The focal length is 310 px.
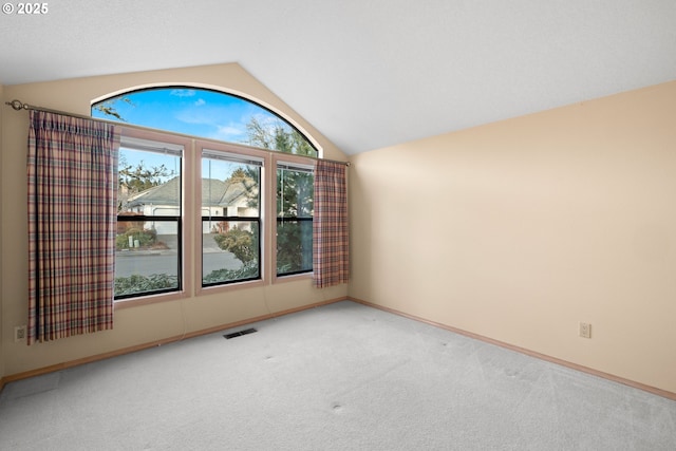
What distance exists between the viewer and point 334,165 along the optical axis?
174 inches

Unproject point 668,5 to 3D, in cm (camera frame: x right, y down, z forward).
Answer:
(187, -124, 173)

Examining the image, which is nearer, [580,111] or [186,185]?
[580,111]

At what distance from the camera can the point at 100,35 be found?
2.00 m

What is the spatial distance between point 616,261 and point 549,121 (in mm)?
1273

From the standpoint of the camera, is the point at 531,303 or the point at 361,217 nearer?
the point at 531,303

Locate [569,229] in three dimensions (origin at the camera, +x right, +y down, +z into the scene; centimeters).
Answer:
(197, 4, 259)

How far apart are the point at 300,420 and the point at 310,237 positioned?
273 cm

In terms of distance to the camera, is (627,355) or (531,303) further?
(531,303)

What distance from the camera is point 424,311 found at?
3709mm

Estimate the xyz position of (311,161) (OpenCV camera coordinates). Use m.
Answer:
(-0.37, -0.88, 4.19)

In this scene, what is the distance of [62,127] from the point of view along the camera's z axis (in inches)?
97.3

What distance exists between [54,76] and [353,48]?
2424 millimetres

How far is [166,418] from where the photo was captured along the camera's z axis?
1.89 meters

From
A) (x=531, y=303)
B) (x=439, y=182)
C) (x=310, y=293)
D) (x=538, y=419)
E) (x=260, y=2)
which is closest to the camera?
(x=538, y=419)

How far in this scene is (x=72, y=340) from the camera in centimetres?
258

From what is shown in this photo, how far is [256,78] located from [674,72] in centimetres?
370

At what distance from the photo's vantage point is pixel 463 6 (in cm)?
207

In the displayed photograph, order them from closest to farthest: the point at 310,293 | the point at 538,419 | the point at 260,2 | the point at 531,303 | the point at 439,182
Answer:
the point at 538,419
the point at 260,2
the point at 531,303
the point at 439,182
the point at 310,293

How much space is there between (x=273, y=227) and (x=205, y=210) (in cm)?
84

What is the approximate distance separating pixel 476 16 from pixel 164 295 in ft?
11.7

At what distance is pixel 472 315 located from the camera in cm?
325

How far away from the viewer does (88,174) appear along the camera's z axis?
8.39 feet
